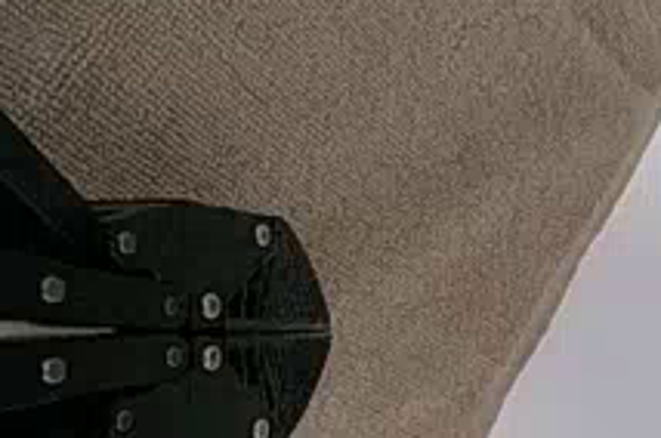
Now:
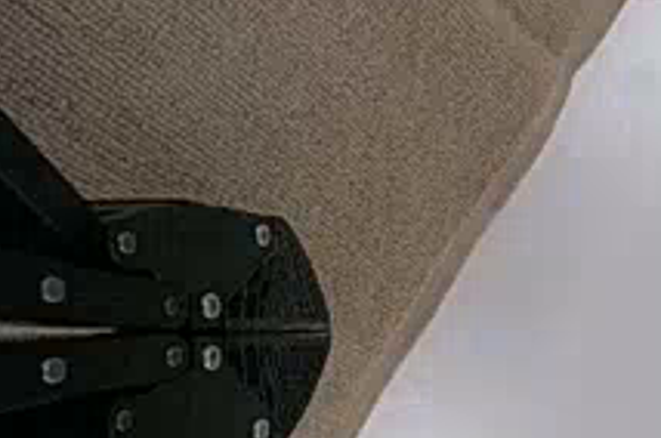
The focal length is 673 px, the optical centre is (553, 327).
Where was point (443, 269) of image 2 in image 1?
[558, 290]
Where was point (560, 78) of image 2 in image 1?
[652, 115]
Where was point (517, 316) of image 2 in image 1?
[612, 332]
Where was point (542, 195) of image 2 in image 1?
[633, 222]
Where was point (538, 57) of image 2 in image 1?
[637, 98]
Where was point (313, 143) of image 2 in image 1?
[460, 179]
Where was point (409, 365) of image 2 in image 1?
[525, 378]
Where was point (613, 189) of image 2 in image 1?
out of view
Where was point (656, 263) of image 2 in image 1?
out of view
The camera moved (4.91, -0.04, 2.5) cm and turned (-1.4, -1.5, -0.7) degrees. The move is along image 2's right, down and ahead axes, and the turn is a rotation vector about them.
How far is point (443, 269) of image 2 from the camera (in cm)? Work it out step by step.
Same point in image 1: (558, 290)
Lens distortion: small
Corrected for the turn = (558, 290) rotated by (1.4, 1.5, 0.7) degrees = (576, 274)
Shift in x = 576 - 443 = 133 px
Pixels from centre = 576 - 553 = 23 px
Depth = (focal length * move right - pixels from centre * move ahead) / shift = (673 * 4.91 - 23 * 2.5) / 133 = (3304.43 - 57.5) / 133 = 3246.93 / 133 = 24.4 cm
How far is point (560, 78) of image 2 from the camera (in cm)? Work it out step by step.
Same point in image 1: (652, 115)
Lens distortion: small
Corrected for the turn = (652, 115) rotated by (1.4, 1.5, 0.7) degrees = (674, 97)
Shift in x = 674 - 560 = 114 px
Pixels from centre = 674 - 553 = 121 px
Depth = (focal length * move right - pixels from centre * move ahead) / shift = (673 * 4.91 - 121 * 2.5) / 114 = (3304.43 - 302.5) / 114 = 3001.93 / 114 = 26.3 cm
